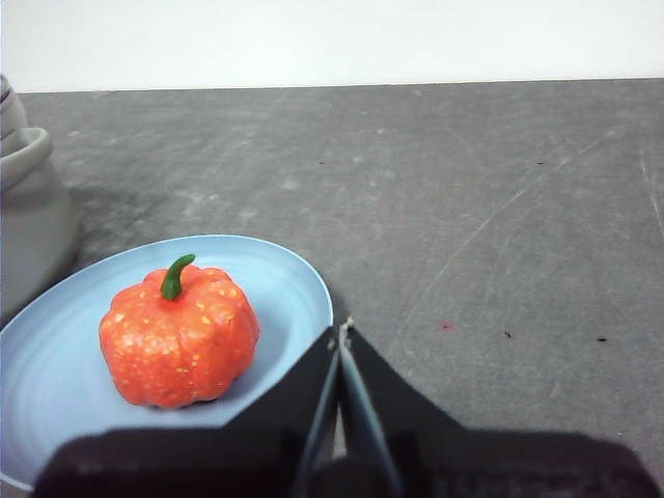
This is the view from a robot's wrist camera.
**For this image, is the blue plate at (280, 280) less than 0.4 meters away from the camera?
A. No B. Yes**
B

**Does the camera see pixel (612, 197) from a shorter distance than the orange-red pumpkin at (180, 337)?
A. Yes B. No**
B

**How far is pixel (315, 134) from where the picture was taken?
A. 0.57 meters B. 1.04 meters**
A

**Depth estimate for pixel (295, 168), please.
A. 0.50 meters B. 0.23 meters C. 1.07 meters D. 2.29 meters**
A

**Give me the depth of pixel (125, 329).
A. 0.23 meters B. 0.10 meters C. 0.15 meters D. 0.35 meters**
A

**Distance between the blue plate at (280, 280) and the orange-red pumpkin at (180, 337) please
A. 0.11 meters B. 0.50 meters C. 0.05 meters D. 0.23 meters**
A

